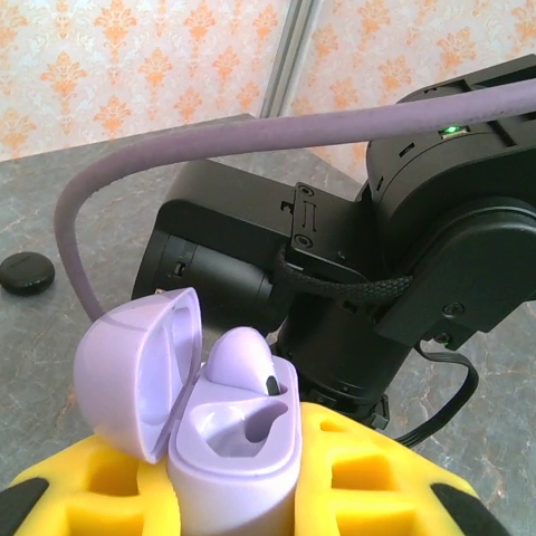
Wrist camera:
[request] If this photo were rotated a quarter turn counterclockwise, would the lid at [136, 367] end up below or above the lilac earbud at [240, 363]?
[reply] below
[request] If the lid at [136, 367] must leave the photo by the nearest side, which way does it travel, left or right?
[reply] left
